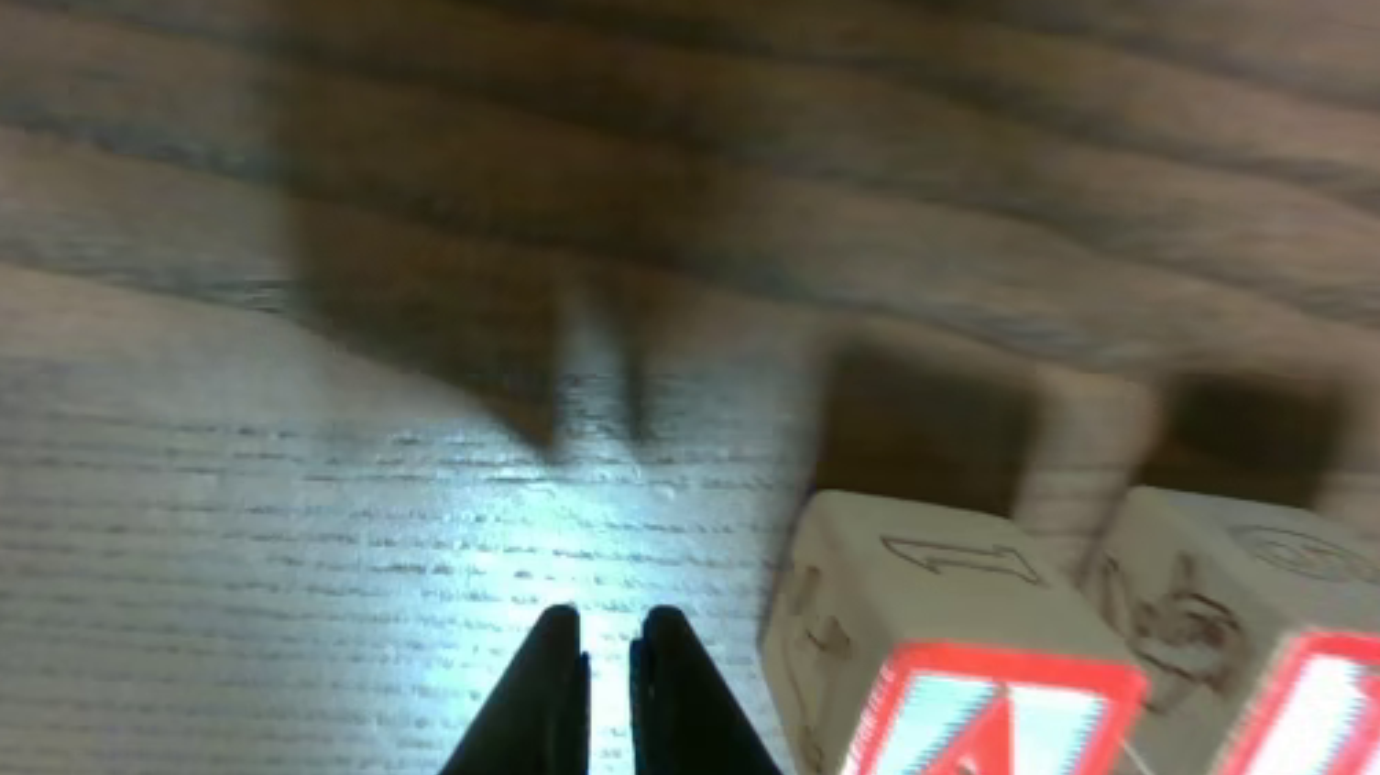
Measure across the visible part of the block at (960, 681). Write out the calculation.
Actual span ≈ 4.3 cm
Edges: (761, 647), (1135, 712)
Apparent span = √((1135 − 761)² + (712 − 647)²) = 380 px
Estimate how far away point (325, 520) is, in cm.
11.3
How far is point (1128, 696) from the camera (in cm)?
9.3
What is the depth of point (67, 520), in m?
0.11
